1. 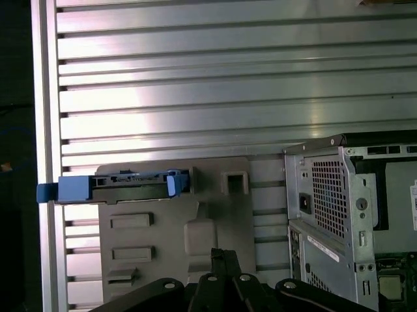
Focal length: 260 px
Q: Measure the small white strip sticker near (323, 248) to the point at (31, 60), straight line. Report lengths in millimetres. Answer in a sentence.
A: The distance is about 1445 millimetres.
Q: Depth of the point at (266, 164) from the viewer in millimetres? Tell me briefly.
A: Close to 374 millimetres.
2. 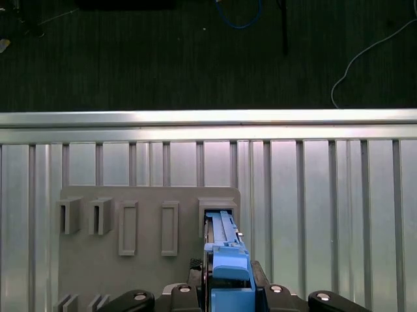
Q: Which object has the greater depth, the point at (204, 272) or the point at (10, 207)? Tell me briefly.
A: Looks like the point at (10, 207).
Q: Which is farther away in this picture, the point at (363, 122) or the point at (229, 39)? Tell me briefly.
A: The point at (229, 39), I'd say.
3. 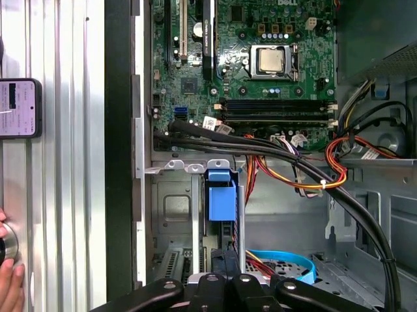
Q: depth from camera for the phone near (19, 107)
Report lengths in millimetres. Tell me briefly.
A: 336 millimetres or so.
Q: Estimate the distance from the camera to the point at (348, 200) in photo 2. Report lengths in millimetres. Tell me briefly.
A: Looks like 309 millimetres.
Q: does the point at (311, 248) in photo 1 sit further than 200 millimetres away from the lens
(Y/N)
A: Y
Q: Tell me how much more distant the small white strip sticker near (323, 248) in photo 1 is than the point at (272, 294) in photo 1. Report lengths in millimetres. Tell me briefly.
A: Around 145 millimetres, I think.
